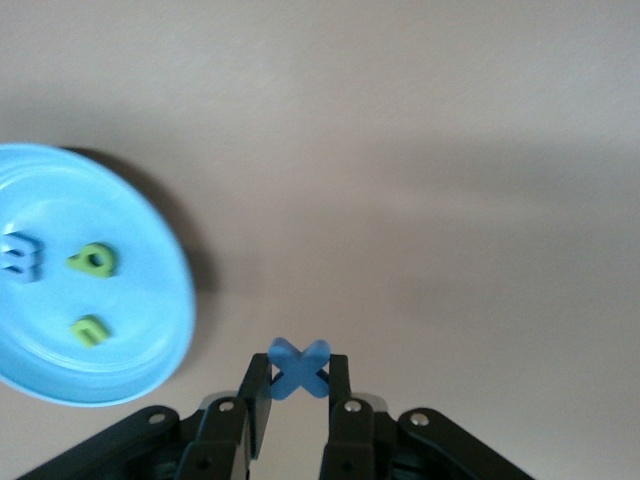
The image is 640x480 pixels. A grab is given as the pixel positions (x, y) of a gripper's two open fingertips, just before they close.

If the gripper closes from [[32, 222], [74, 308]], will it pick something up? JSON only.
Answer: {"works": false, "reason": "misses"}

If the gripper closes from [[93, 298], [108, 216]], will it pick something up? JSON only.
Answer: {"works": true}

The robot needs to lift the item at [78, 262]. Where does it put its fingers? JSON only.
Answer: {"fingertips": [[92, 283], [97, 227]]}

